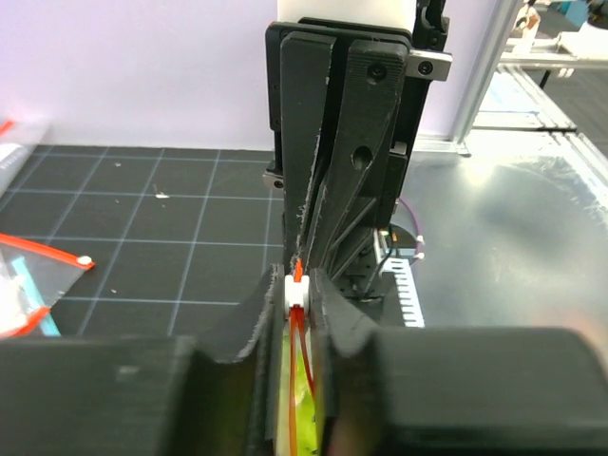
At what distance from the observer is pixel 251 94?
716 mm

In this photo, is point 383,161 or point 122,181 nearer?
point 383,161

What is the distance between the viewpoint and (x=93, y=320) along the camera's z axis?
464mm

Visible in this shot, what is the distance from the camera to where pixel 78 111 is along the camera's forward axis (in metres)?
0.739

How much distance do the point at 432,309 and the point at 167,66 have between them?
1.999 ft

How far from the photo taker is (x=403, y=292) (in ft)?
1.680

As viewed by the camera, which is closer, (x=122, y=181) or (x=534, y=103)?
(x=122, y=181)

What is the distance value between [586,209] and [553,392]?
77.5 cm

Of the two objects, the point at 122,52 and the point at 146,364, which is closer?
the point at 146,364

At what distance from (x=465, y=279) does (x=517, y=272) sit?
0.083m

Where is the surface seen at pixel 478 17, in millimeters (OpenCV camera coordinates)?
(290, -356, 617)

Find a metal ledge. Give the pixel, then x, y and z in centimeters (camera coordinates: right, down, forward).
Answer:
(513, 247), at (32.4, 2.7, 57.5)

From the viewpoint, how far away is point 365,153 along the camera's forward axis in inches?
6.07

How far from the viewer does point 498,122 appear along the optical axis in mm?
834

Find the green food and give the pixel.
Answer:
[306,404]

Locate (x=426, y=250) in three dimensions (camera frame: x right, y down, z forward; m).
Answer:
(0.184, 0.031, 0.566)

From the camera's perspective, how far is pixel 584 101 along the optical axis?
265.1cm

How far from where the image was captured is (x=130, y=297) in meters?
0.489

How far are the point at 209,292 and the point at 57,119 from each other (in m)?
0.547

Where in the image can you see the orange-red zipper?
(304, 356)
